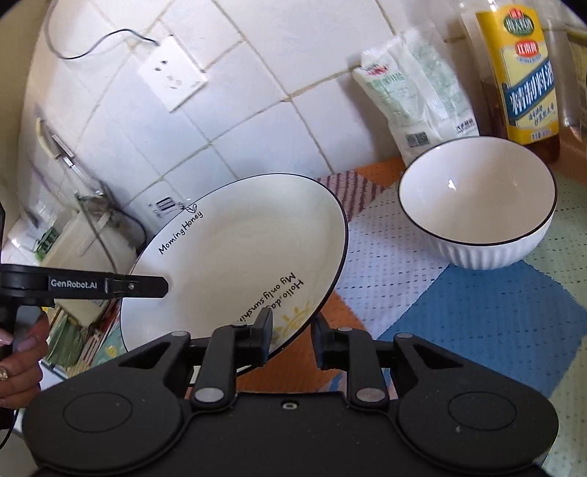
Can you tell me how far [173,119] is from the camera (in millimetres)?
356

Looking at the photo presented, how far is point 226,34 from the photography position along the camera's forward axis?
0.775 feet

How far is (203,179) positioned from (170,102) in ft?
0.497

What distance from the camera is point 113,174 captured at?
1.636 ft

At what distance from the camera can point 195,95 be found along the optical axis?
1.036 ft

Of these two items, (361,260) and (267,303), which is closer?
(267,303)

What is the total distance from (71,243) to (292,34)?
566mm

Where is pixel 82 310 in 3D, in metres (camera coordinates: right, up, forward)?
(-0.462, -0.123, 0.477)

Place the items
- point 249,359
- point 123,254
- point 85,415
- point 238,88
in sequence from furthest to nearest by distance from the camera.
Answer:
point 123,254 → point 238,88 → point 249,359 → point 85,415

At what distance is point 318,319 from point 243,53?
12.04 inches

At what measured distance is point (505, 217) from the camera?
15.6 cm

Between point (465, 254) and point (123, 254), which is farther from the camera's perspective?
point (123, 254)

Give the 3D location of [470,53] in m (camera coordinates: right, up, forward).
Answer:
(0.181, 0.202, 0.170)

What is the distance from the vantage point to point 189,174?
443 millimetres

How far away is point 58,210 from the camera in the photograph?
740 millimetres

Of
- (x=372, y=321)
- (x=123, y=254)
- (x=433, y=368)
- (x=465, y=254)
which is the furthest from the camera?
(x=123, y=254)

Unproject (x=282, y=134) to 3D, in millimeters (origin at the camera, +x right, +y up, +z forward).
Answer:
(-9, 160, 337)

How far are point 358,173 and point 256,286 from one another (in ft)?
0.728

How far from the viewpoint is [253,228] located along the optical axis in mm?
215

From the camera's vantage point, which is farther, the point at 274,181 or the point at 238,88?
the point at 238,88

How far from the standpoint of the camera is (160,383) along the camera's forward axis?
0.191 ft

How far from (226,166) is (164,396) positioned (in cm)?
40.1

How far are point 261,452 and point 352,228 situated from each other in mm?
251
